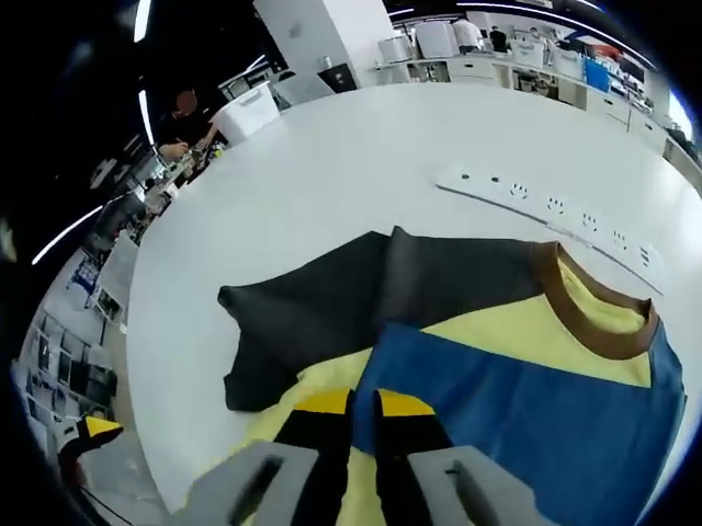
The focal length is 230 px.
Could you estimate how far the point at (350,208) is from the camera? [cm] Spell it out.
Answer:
Twenty-five centimetres
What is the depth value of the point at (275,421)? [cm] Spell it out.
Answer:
Fourteen centimetres
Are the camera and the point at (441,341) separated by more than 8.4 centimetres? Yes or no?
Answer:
Yes
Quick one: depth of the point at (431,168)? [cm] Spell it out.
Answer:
Twenty-five centimetres
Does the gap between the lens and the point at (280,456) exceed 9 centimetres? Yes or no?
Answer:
No
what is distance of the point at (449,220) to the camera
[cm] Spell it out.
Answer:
Twenty centimetres
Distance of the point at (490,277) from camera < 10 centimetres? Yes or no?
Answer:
No
